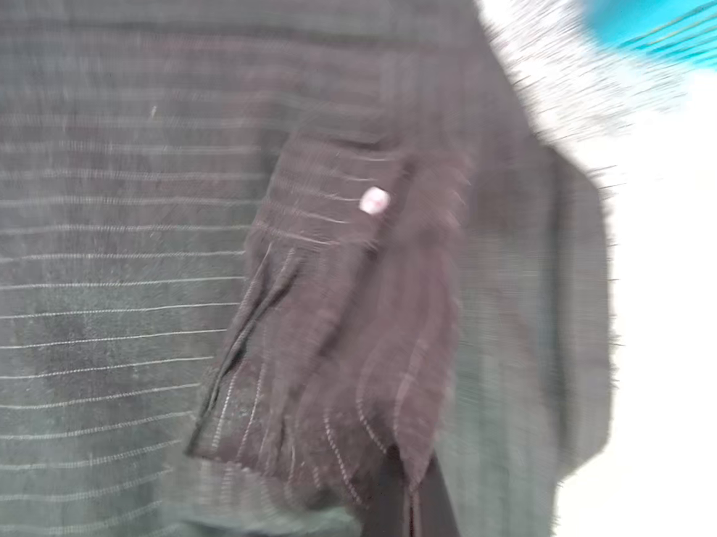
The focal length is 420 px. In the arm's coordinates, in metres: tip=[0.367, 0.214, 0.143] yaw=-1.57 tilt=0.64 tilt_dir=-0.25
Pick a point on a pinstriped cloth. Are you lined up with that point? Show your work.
Pinstriped cloth: pixel (95, 42)
Where the gripper would land if it went straight down: (365, 379)
Error right in the image ≈ -0.128 m
Error up in the image ≈ 0.149 m
Image right, in the arm's axes = (cos(yaw), sin(yaw)) = (cos(-1.57), sin(-1.57)) = (0.001, -1.000)
Image up, in the arm's axes = (-sin(yaw), cos(yaw)) = (1.000, 0.001)
Move = error right × image right + error up × image up = -0.128 × (0.001, -1.000) + 0.149 × (1.000, 0.001) = (0.149, 0.128) m
Goal = tip + move = (0.367, 0.214) + (0.149, 0.128) = (0.516, 0.342) m
Length of the move = √(0.149² + 0.128²) = 0.196 m
Lined up (within 0.02 m)? 0.196 ≥ 0.02, so no
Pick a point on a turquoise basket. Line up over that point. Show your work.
Turquoise basket: pixel (659, 8)
Where the gripper would land if it went straight down: (365, 379)
Error right in the image ≈ 0.136 m
Error up in the image ≈ 0.167 m
Image right, in the arm's axes = (cos(yaw), sin(yaw)) = (cos(-1.57), sin(-1.57)) = (0.001, -1.000)
Image up, in the arm's axes = (-sin(yaw), cos(yaw)) = (1.000, 0.001)
Move = error right × image right + error up × image up = 0.136 × (0.001, -1.000) + 0.167 × (1.000, 0.001) = (0.167, -0.136) m
Goal = tip + move = (0.367, 0.214) + (0.167, -0.136) = (0.534, 0.078) m
Length of the move = √(0.167² + (-0.136)²) = 0.215 m
Lined up to begin with (within 0.02 m)? 0.215 ≥ 0.02, so no
